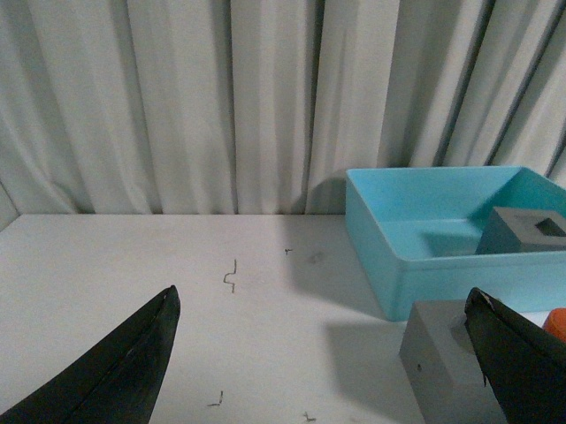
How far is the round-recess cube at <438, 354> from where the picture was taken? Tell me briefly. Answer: The round-recess cube at <438, 354> is at a depth of 29.5cm.
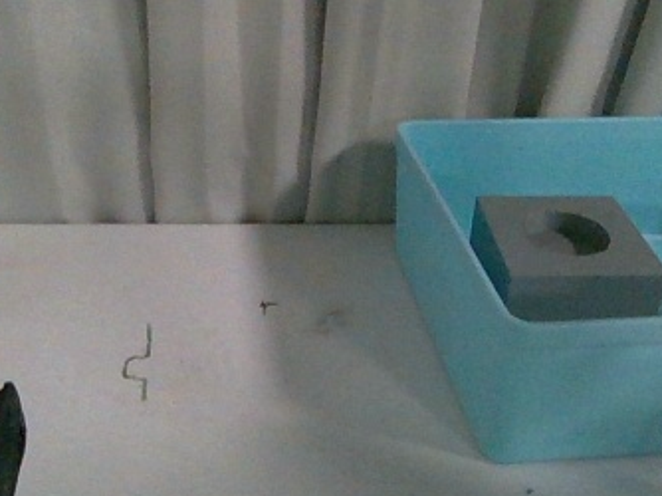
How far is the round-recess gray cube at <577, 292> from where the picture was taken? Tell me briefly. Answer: The round-recess gray cube at <577, 292> is at a depth of 43.9cm.
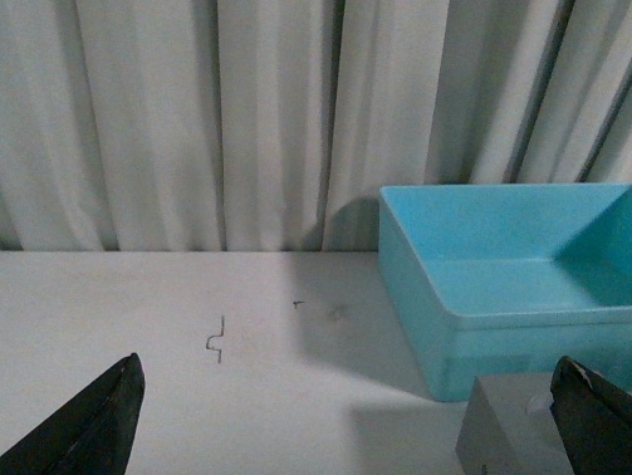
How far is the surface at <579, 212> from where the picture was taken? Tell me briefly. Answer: The surface at <579, 212> is at a depth of 62.2cm.
